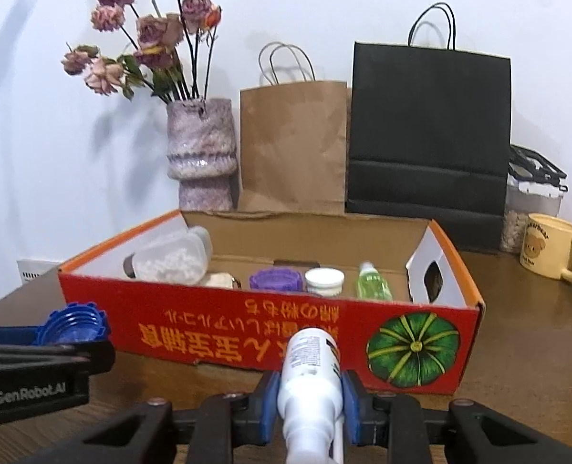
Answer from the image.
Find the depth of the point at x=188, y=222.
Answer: 18.9 inches
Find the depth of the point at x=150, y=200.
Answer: 32.5 inches
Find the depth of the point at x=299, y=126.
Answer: 24.2 inches
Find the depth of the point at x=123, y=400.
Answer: 8.3 inches
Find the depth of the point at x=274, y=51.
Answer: 24.7 inches
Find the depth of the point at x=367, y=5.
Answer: 22.5 inches
